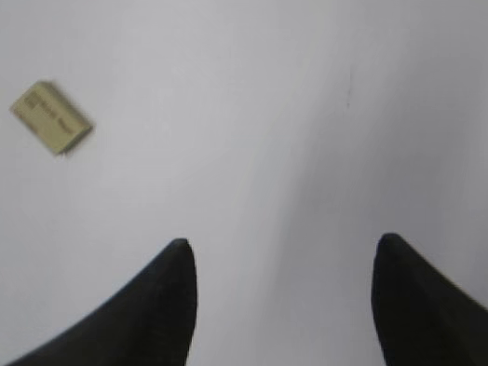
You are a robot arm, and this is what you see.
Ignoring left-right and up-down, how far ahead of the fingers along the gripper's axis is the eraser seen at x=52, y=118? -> Around 12.2 cm forward.
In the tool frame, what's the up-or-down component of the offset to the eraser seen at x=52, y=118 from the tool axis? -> Nudge it 0.5 cm up.
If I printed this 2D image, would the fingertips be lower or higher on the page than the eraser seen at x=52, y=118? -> In the 2D image, the fingertips appear lower than the eraser seen at x=52, y=118.
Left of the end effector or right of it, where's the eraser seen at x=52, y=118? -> Left!
